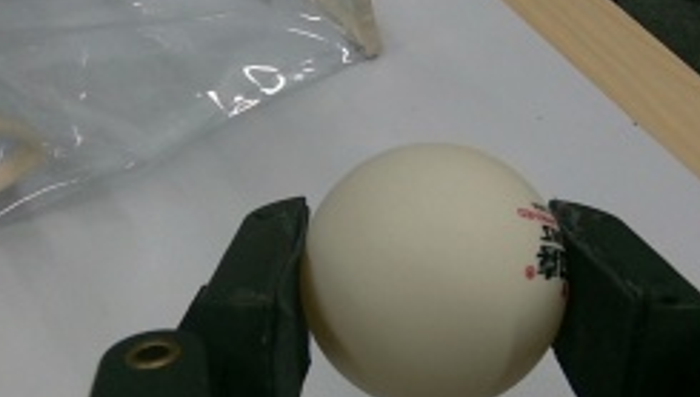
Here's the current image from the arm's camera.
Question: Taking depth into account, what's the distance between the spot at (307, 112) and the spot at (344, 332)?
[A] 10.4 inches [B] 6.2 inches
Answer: A

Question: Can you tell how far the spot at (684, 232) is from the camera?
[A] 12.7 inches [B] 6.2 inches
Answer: A

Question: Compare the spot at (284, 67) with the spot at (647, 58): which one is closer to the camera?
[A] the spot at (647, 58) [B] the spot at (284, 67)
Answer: B

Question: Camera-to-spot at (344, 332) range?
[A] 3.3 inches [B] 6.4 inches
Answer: A

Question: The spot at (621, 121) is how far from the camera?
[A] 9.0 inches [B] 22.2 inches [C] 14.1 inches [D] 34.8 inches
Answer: C

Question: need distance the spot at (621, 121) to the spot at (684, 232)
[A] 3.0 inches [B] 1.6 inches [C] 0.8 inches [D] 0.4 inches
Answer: A

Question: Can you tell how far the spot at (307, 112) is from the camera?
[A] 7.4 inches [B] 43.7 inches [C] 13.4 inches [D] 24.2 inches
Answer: C

